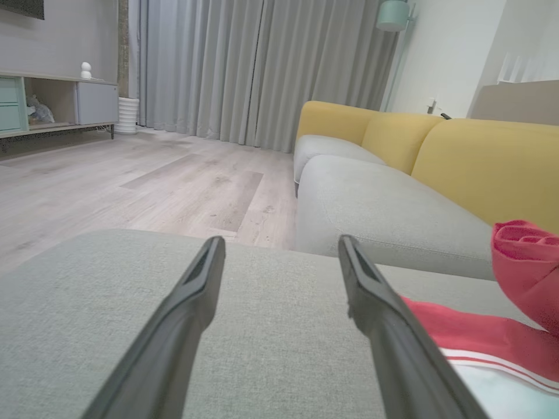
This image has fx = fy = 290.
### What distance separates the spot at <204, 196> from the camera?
1.68 m

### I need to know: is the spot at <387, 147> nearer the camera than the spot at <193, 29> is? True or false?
True

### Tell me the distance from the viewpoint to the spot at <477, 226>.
0.80 m

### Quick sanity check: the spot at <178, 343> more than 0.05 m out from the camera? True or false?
True

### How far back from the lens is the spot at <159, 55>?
3.41 m

